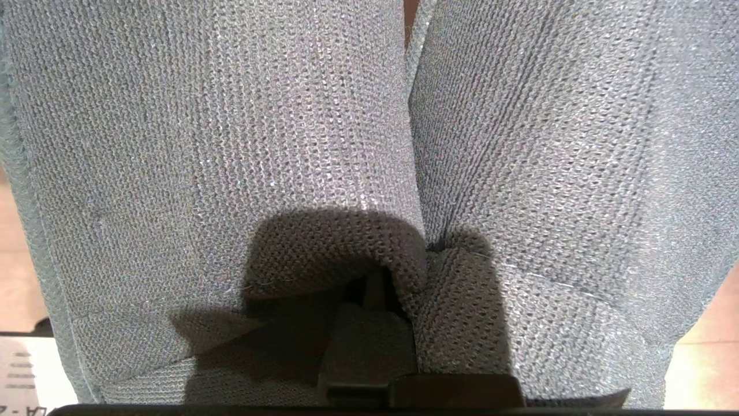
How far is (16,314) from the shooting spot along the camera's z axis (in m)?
0.615

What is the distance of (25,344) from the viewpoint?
37.5 centimetres

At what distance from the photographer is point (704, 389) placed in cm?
60.7

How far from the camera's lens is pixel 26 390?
364mm

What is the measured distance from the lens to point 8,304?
0.620 m

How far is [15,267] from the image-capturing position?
25.19 inches

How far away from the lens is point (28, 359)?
1.217 ft

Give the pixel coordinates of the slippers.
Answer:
(231,145)
